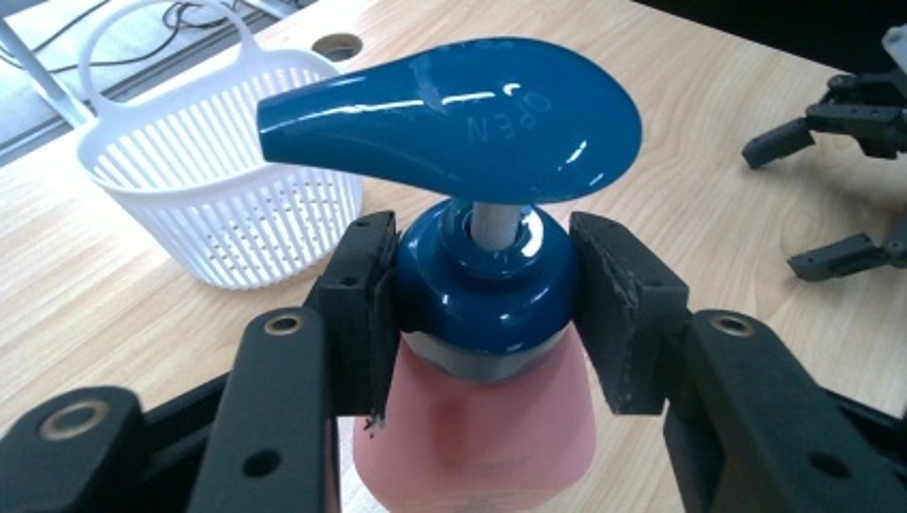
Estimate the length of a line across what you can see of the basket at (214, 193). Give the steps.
Physical size ≈ 13.3 cm
Edges: (137, 219), (297, 50)
Apparent size = √((297 - 137)² + (219 - 50)²) = 233 px
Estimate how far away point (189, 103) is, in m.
0.267
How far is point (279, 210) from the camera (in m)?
0.243
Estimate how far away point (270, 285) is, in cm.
29.2
